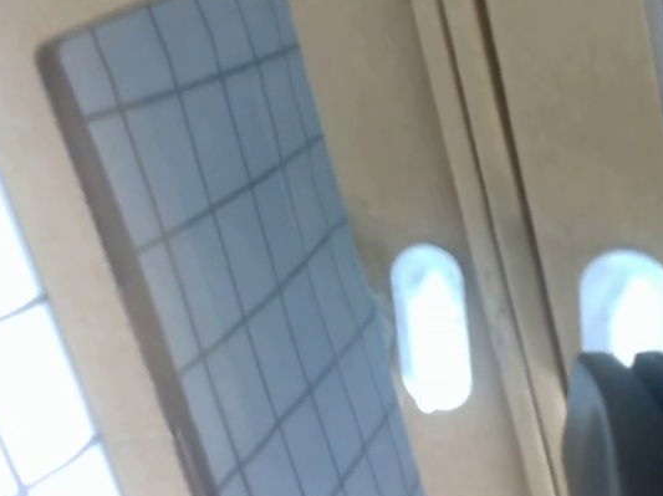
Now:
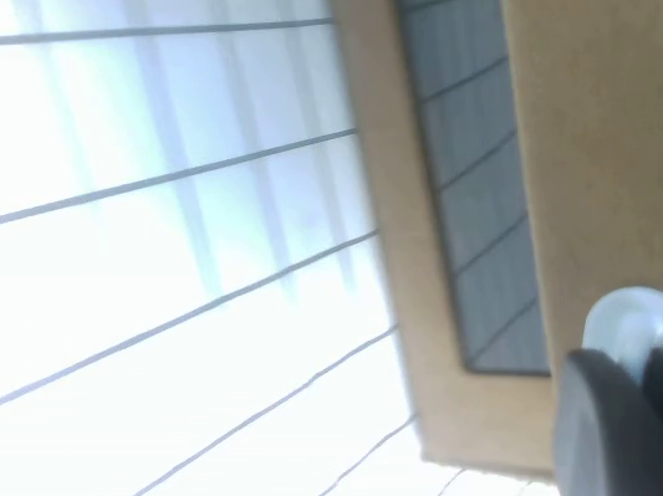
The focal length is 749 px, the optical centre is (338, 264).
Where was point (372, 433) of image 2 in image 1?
out of view
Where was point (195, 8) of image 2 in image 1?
out of view
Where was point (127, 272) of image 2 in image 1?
out of view
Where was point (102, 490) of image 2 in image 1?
out of view
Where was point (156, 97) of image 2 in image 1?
out of view
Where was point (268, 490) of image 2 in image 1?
out of view
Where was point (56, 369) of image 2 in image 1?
out of view
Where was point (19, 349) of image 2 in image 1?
out of view
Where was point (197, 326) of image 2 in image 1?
out of view
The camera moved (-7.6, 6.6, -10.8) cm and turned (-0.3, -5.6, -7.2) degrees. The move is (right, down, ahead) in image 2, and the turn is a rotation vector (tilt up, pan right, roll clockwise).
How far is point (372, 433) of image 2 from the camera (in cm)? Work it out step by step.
In image 1: out of view, so can't triangulate
Depth by eye ≈ 35.3 cm
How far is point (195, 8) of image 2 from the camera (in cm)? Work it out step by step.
In image 1: out of view, so can't triangulate
Depth by eye ≈ 28.1 cm
